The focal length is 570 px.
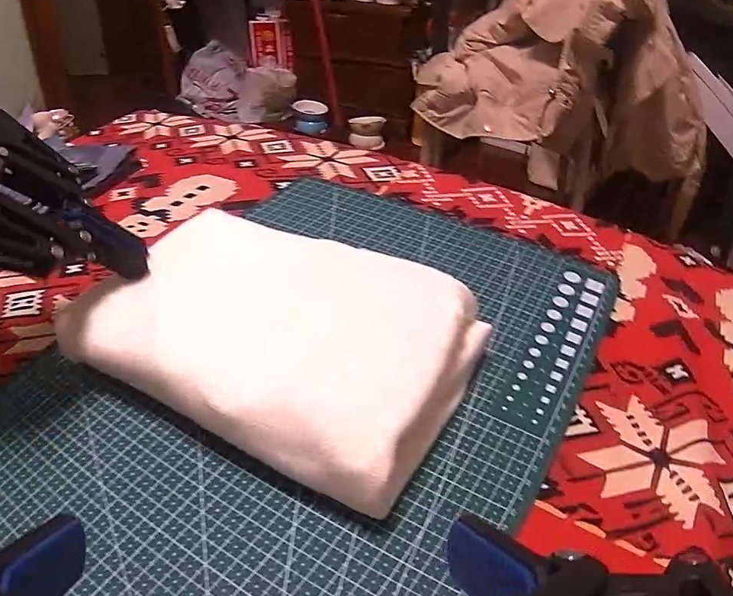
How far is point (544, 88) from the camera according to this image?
946mm

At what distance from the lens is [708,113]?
1279mm

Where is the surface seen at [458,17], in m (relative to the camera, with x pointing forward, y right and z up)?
(1.663, 0.328, 0.912)

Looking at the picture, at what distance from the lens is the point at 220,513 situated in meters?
0.241

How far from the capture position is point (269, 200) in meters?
0.491

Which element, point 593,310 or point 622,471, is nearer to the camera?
point 622,471

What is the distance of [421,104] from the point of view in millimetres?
1058

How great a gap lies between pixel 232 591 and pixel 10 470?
14.6cm

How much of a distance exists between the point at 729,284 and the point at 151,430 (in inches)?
18.63

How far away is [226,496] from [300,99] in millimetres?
2013

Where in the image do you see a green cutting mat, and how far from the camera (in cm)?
(167, 568), 21.6 cm

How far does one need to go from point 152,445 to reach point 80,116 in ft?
8.329

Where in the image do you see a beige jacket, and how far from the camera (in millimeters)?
(571,64), 882 millimeters

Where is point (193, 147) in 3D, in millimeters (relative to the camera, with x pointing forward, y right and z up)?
(605, -189, 175)

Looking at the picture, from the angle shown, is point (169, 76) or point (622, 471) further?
point (169, 76)

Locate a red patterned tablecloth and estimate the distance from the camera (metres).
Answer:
(670, 415), 0.302 metres

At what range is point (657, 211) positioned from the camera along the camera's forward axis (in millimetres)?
1482

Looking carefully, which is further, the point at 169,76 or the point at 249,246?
the point at 169,76

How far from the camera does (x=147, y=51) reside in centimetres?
233.4

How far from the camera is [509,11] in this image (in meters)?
1.040
